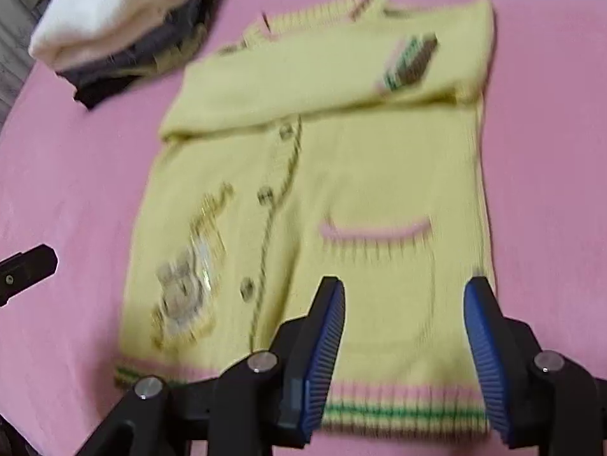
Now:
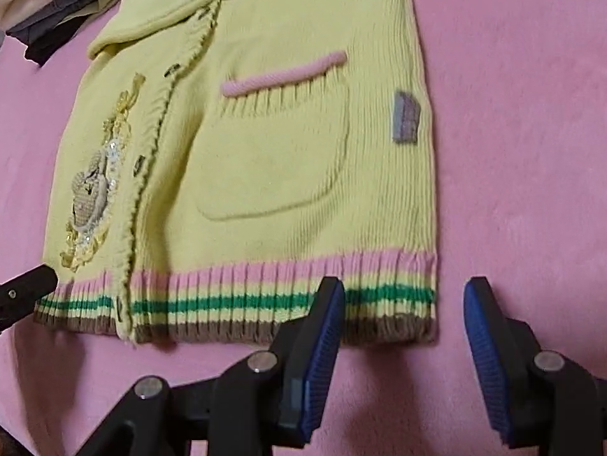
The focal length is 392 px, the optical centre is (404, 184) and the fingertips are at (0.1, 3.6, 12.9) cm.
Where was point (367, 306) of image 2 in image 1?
[449, 422]
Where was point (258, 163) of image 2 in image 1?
[361, 307]
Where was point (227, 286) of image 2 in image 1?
[337, 397]
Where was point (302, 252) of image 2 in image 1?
[400, 381]
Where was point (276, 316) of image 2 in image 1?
[379, 422]
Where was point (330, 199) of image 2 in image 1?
[421, 346]
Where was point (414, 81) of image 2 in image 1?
[484, 257]
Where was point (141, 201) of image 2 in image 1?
[257, 326]
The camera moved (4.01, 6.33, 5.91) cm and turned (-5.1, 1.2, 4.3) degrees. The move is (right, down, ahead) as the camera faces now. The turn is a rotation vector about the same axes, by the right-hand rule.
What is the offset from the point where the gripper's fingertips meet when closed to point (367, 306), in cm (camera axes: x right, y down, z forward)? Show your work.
Match in image 1: (449, 422)
Lens distortion: too large to triangulate
Depth ≈ 13.1 cm
Right of the camera = (x − centre x) × depth ÷ focal length = (367 − 404) × 13.1 ÷ 392 = -1.2 cm
Down from the camera = (y − centre y) × depth ÷ focal length = (306 − 184) × 13.1 ÷ 392 = 4.1 cm
From the fingertips = (right, down, depth) − fingertips = (-1.2, 4.1, 13.1) − (0.1, 3.6, 12.9) = (-1.3, 0.5, 0.2) cm
Between the fingers? yes
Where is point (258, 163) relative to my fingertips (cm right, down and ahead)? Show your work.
Match in image 1: (361, 307)
Lens distortion: small
Corrected for the turn = (361, 307) rotated by (5.1, -1.2, -4.3) degrees = (362, 273)
Disparity in y = 273 − 163 = 110 px
Pixels from centre = 273 − 184 = 89 px
Depth = (focal length × move down − pixels from centre × move ahead) ÷ disparity = (392 × 6.33 − 89 × 5.91) ÷ 110 = (2481.36 − 525.99) ÷ 110 = 1955.37 ÷ 110 = 17.8 cm
Right of the camera ≈ -6.9 cm
Down from the camera ≈ -1.0 cm
From the fingertips = (right, down, depth) − fingertips = (-6.9, -1.0, 17.8) − (0.1, 3.6, 12.9) = (-7.0, -4.6, 4.9) cm
Between the fingers? no
